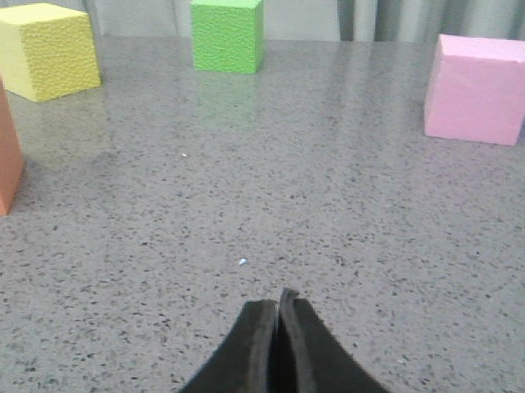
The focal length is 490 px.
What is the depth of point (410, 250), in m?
0.246
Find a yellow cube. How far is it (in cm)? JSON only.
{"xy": [39, 44], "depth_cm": 37.8}
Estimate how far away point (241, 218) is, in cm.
26.5
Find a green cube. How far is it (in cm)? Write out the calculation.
Pixel: (227, 25)
Edge pixels: (192, 36), (262, 36)
Apparent size = 262 - 192 = 70 px
True size: about 6.7 cm
Distance from the camera = focal length * true size / apparent size = 490 * 6.7 / 70 = 46.9 cm
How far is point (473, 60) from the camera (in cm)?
32.9
